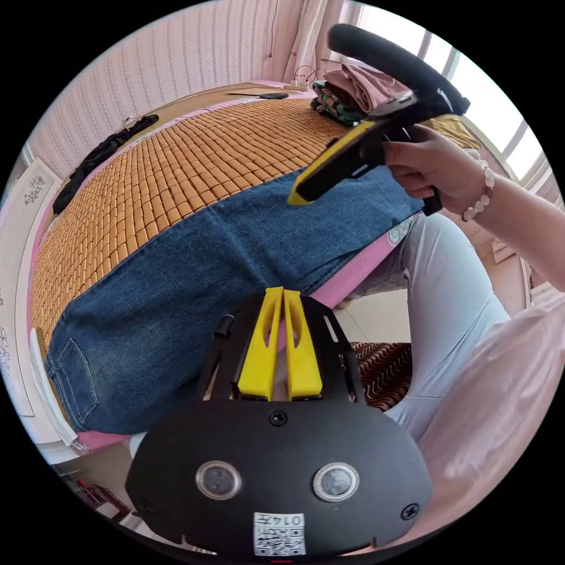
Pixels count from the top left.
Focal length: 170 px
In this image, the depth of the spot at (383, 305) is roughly 105.1 cm.
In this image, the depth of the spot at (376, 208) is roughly 36.2 cm.
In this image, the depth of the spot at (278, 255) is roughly 30.0 cm.
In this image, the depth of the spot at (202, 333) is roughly 25.2 cm.
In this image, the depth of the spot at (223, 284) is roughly 27.3 cm.
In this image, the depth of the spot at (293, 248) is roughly 30.7 cm.
